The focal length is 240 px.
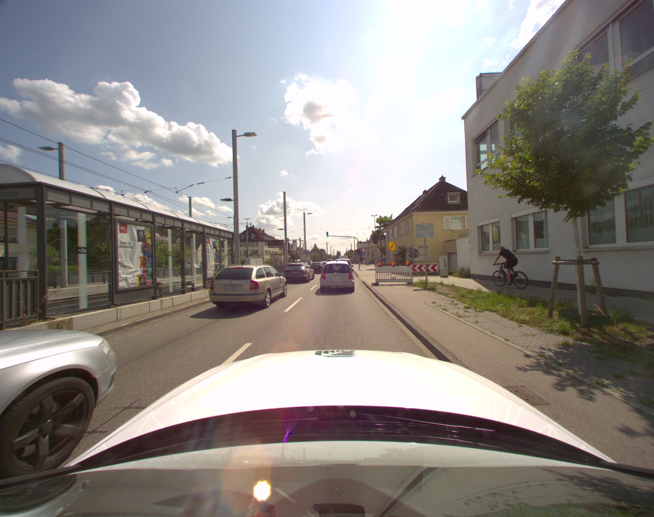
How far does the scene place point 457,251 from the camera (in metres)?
18.0

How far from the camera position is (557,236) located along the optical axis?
9.21 m

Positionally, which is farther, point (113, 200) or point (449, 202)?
point (449, 202)

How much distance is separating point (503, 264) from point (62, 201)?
1406 cm

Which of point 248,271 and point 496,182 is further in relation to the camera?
point 248,271

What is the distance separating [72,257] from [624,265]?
142 feet

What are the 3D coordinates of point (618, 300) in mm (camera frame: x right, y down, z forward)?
(7851, 1164, 6695)

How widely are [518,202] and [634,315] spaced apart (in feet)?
10.9

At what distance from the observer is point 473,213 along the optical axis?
581 inches

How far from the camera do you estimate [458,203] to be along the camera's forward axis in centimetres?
2482

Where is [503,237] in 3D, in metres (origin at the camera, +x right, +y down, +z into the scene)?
(8.54, -0.96, 12.16)

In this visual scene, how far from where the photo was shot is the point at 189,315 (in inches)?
283

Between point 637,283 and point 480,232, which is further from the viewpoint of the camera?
point 480,232

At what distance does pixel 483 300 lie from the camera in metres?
7.34

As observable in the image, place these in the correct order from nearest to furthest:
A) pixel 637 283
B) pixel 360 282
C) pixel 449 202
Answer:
pixel 637 283 → pixel 360 282 → pixel 449 202

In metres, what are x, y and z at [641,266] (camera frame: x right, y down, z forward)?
(8.54, 0.26, 6.74)

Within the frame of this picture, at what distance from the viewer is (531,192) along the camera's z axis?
5.04m

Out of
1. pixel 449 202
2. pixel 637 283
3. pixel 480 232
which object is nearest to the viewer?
pixel 637 283

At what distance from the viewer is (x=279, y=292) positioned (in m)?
10.0

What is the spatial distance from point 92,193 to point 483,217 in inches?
643

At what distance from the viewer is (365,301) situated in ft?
30.6

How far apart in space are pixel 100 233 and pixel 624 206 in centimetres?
4222

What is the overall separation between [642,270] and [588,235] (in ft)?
6.10
